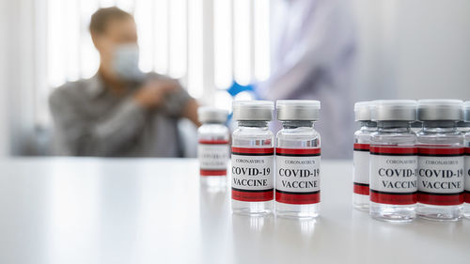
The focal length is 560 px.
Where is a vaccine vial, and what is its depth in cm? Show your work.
Location: (393, 161)
Endpoints: (393, 100), (393, 221)
Span in pixels = 221 − 100 = 121 px
Real span ≈ 5.4 cm
Distance from the camera = focal length × real span ÷ span in pixels = 560 × 5.4 ÷ 121 = 25.0 cm
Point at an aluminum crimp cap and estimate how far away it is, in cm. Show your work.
Location: (393, 110)
Endpoints: (370, 110), (415, 110)
Span in pixels = 415 − 370 = 45 px
Real span ≈ 2.0 cm
Distance from the camera = focal length × real span ÷ span in pixels = 560 × 2.0 ÷ 45 = 24.9 cm
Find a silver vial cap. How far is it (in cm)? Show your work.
Location: (298, 110)
Endpoints: (276, 109), (319, 110)
Span in pixels = √((319 − 276)² + (110 − 109)²) = 43 px
Real span ≈ 2.0 cm
Distance from the camera = focal length × real span ÷ span in pixels = 560 × 2.0 ÷ 43 = 26.0 cm
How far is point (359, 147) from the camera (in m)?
0.277
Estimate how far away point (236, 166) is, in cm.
26.8
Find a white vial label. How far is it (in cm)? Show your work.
Location: (393, 175)
Endpoints: (392, 147), (395, 204)
Span in pixels = √((395 − 392)² + (204 − 147)²) = 57 px
Real span ≈ 2.6 cm
Distance from the camera = focal length × real span ÷ span in pixels = 560 × 2.6 ÷ 57 = 25.5 cm
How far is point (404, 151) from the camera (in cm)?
24.6
